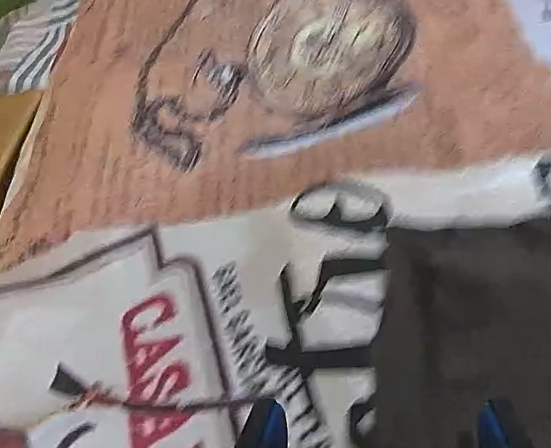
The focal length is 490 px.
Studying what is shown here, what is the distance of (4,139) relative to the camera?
1.543 ft

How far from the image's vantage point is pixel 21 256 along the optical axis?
32.0cm

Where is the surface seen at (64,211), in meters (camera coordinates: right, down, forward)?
(-0.154, -0.013, 0.334)

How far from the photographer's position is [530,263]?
183 mm

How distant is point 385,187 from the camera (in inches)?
10.64

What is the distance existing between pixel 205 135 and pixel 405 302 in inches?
8.69

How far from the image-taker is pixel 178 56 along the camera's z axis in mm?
392

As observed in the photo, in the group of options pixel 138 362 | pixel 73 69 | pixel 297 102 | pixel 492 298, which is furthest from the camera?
pixel 73 69

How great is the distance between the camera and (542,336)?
0.157 metres

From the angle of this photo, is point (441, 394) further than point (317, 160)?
No

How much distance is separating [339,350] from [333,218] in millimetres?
81

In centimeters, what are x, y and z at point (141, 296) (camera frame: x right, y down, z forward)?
(-8.3, 4.2, 29.1)

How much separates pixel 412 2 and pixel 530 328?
0.297 metres

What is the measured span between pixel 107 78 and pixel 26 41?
0.389 meters

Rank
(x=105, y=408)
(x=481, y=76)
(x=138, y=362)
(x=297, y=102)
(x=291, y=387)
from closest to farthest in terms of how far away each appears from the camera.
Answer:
(x=291, y=387), (x=105, y=408), (x=138, y=362), (x=481, y=76), (x=297, y=102)

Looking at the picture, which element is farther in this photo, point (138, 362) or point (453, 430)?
point (138, 362)

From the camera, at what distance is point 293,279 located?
0.824 feet

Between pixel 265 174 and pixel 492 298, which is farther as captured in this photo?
pixel 265 174

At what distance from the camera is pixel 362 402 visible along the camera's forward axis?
187 millimetres

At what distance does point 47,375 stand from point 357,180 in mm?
219

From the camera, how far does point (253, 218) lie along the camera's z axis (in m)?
0.304

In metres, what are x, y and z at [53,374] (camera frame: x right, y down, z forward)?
(-0.138, 0.083, 0.265)

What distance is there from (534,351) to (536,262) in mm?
45
